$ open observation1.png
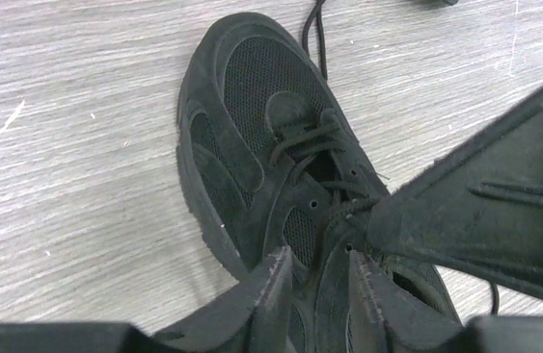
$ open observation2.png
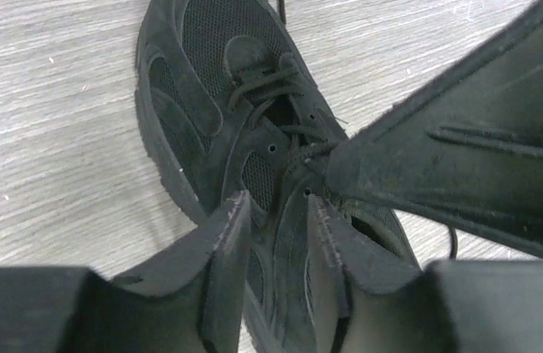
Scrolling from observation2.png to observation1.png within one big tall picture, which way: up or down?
up
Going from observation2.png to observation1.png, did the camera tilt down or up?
up
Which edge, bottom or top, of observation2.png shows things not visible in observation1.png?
bottom
